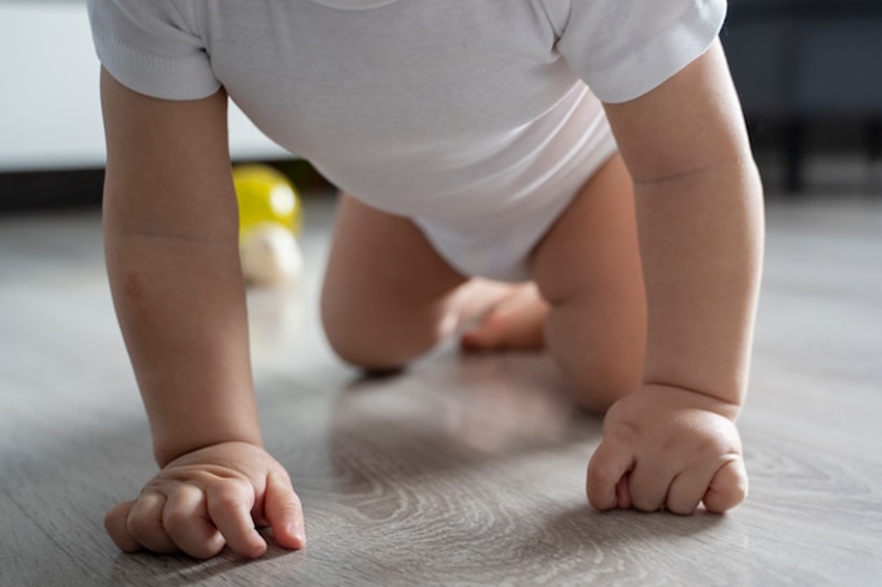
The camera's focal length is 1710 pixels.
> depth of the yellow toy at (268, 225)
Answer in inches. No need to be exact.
63
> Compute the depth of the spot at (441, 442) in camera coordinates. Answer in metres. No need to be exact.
0.97
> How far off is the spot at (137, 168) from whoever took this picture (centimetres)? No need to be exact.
86
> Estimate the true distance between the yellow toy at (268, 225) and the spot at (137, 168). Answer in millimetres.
746
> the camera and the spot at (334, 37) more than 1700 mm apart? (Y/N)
N
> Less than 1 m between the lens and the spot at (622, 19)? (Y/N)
Y
